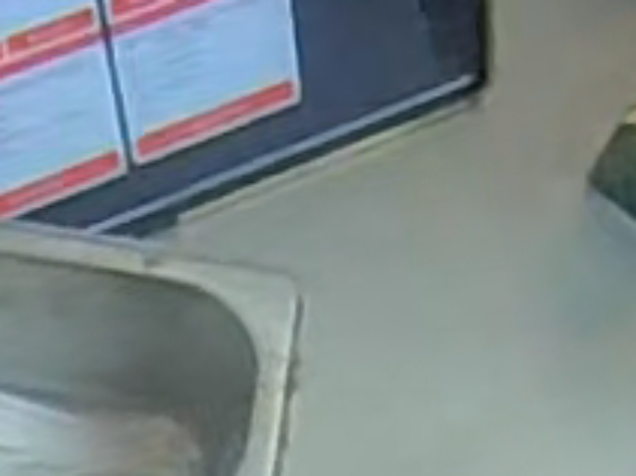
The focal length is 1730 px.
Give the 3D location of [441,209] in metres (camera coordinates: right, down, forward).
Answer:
(0.050, -0.012, 0.712)

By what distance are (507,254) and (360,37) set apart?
0.356 ft

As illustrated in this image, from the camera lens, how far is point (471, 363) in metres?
0.71

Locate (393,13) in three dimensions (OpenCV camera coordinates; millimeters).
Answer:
(30, -89, 691)

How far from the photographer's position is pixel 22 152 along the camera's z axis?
645 millimetres

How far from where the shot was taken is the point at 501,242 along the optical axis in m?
0.72

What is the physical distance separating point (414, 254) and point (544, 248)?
55mm

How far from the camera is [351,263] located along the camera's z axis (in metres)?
0.70

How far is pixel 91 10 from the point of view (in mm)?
625

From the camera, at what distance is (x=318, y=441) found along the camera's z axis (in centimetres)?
67.7

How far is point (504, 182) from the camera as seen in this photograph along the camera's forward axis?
0.73m

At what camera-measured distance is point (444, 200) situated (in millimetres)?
714

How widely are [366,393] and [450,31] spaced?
0.15m

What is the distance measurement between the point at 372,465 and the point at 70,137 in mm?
175

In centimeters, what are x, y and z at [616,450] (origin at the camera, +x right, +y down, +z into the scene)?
(11.7, 8.4, 70.6)

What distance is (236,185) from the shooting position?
0.71 meters
